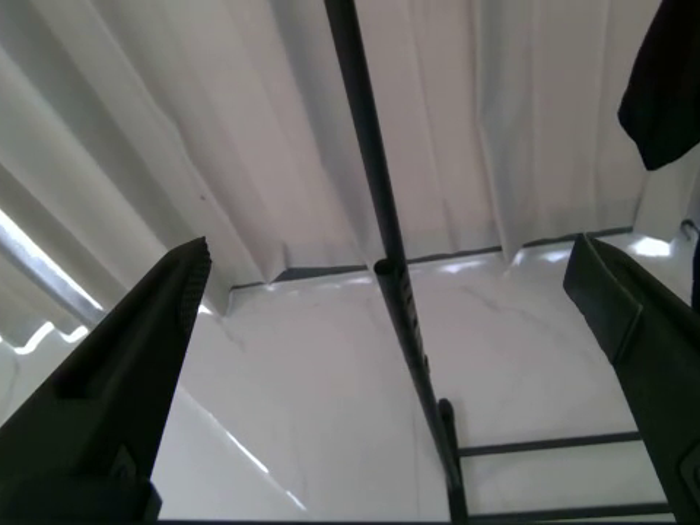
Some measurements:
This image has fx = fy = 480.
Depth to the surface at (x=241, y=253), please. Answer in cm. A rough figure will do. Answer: About 147 centimetres
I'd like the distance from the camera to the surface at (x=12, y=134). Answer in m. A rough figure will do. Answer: About 1.07 metres
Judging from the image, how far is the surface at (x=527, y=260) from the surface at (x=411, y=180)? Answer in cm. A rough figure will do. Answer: About 43 centimetres
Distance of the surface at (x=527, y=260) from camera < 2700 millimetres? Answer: Yes
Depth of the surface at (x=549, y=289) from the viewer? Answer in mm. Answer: About 1308 millimetres
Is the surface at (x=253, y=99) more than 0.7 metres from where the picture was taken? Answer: Yes
